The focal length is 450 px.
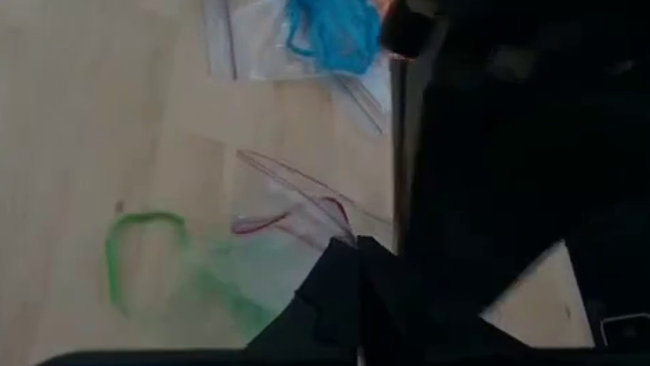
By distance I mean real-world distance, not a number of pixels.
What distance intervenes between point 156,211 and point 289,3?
0.230m

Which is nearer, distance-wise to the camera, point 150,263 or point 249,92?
point 150,263

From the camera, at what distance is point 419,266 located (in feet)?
0.338

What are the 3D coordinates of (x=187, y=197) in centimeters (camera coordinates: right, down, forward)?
(-8.5, 0.9, 27.7)

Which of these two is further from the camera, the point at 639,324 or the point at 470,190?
the point at 639,324

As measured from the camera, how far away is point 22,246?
0.225 meters

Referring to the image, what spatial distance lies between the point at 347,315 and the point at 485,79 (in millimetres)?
45

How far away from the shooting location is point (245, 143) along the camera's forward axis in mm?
313

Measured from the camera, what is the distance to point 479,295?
0.346ft

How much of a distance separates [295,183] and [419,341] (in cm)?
25.9

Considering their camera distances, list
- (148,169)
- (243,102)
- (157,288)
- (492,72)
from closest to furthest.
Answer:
(492,72) < (157,288) < (148,169) < (243,102)

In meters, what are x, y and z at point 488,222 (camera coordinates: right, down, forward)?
(0.034, 0.008, 0.094)

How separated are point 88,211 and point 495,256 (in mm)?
226

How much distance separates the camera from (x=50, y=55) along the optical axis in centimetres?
27.6

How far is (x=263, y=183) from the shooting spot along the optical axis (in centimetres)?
30.6

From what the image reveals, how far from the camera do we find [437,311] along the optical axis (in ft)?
0.225

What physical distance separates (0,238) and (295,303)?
0.723 feet

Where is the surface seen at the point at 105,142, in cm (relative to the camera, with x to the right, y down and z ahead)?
(-13.4, -2.5, 26.8)

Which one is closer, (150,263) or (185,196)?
(150,263)

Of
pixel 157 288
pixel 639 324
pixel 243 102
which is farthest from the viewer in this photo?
pixel 639 324

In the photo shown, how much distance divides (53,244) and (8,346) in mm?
52

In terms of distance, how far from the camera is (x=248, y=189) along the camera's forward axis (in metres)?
0.299

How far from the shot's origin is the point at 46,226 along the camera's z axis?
0.768 ft
